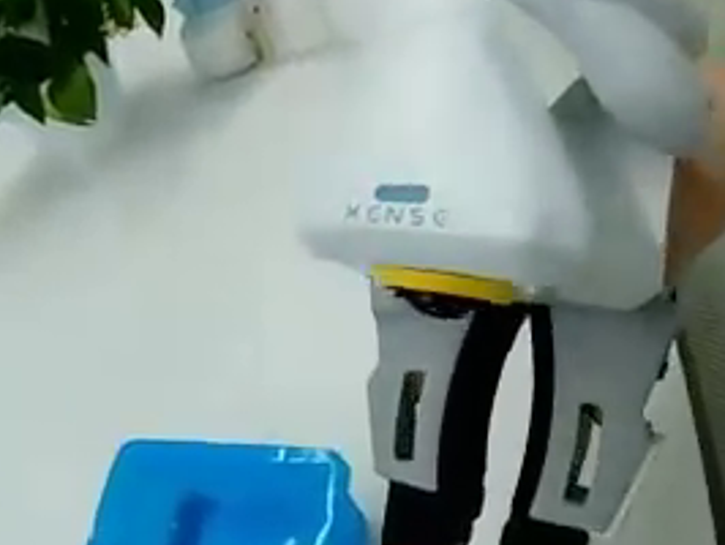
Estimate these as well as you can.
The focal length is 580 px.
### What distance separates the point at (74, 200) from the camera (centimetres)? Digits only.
59.5

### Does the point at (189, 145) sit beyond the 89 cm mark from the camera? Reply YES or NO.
NO

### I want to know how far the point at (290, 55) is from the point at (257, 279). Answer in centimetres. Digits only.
41.3

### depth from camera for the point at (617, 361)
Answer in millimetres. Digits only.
128

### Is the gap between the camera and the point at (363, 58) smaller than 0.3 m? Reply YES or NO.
NO

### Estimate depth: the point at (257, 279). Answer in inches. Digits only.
15.6

